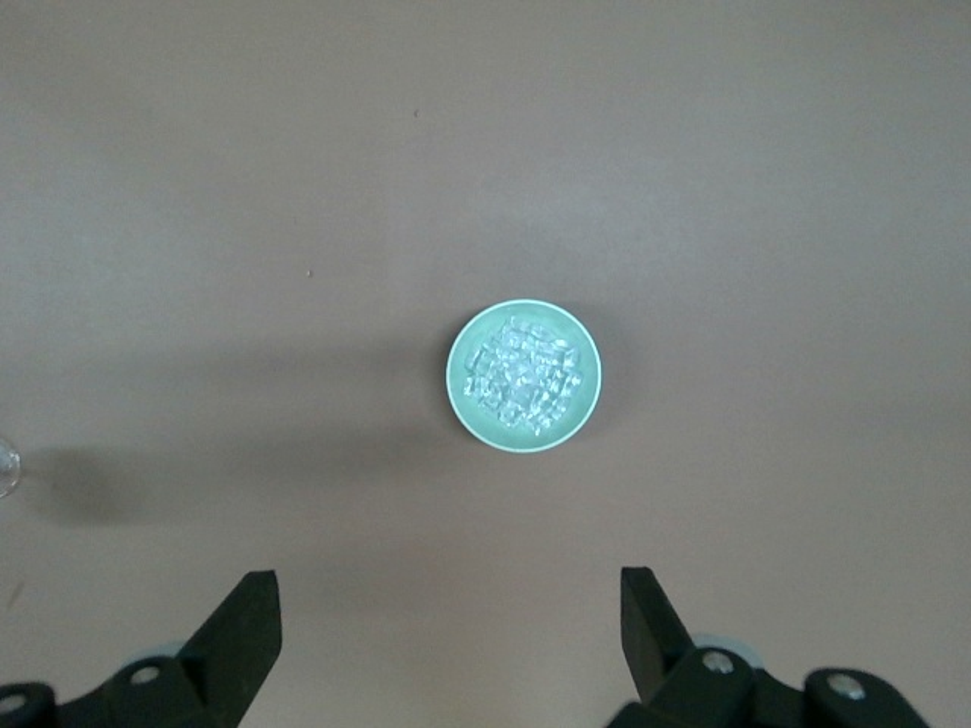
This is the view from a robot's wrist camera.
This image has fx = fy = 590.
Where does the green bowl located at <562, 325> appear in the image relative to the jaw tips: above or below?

above

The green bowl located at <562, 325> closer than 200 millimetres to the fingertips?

no

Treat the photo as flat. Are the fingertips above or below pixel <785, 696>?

above

